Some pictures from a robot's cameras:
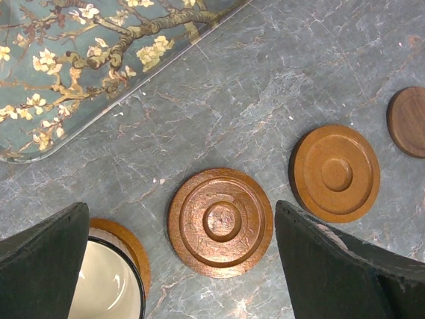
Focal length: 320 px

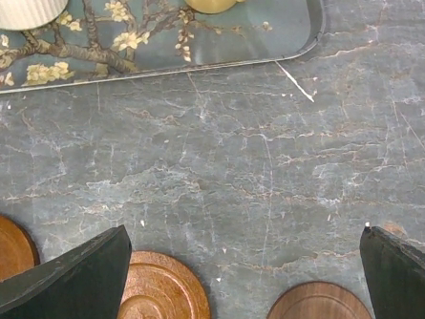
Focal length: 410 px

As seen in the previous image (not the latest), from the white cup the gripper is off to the right.
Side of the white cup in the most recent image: left.
